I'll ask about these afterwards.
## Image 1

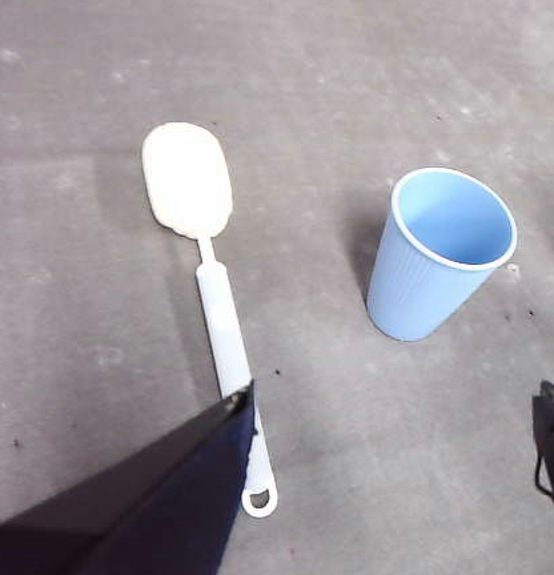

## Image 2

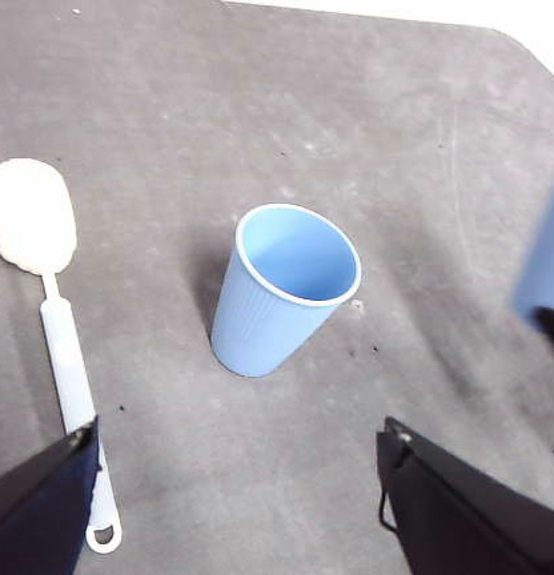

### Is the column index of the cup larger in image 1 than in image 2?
yes

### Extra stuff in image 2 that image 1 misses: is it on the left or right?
right

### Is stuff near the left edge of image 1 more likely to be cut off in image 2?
yes

